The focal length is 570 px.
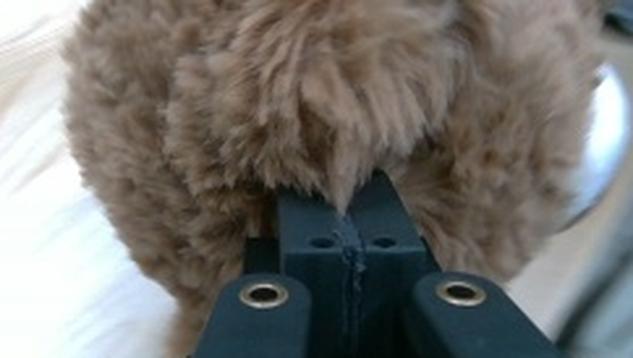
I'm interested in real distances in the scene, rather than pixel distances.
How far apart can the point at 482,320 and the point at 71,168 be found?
21.4cm

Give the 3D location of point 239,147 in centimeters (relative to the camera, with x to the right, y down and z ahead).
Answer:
(-1.4, -0.6, 10.3)

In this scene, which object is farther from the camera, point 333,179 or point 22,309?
point 22,309

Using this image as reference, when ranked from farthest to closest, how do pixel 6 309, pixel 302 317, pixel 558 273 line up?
1. pixel 558 273
2. pixel 6 309
3. pixel 302 317

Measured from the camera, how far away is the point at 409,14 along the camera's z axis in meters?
0.10

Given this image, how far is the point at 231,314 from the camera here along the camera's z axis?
0.07 meters

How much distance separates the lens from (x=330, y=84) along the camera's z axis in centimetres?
9.9

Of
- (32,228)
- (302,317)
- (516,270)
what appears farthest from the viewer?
(32,228)

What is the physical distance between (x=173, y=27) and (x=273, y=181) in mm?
35

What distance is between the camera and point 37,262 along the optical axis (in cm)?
21.4

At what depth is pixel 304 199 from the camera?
0.338 feet

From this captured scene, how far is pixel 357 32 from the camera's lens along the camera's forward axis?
0.328ft

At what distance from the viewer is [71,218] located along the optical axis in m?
0.23

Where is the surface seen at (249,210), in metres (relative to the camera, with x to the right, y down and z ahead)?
(-0.014, 0.007, 0.120)

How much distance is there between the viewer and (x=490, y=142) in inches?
4.66

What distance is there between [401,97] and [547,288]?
0.18 metres

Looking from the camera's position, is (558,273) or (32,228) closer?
(32,228)

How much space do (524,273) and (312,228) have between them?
184mm

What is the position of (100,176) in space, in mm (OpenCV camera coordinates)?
(-55, -1, 144)

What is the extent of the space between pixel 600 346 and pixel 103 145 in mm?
261

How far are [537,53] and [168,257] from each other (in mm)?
99

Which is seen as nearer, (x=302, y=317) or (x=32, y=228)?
(x=302, y=317)

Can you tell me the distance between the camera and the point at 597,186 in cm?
28.5
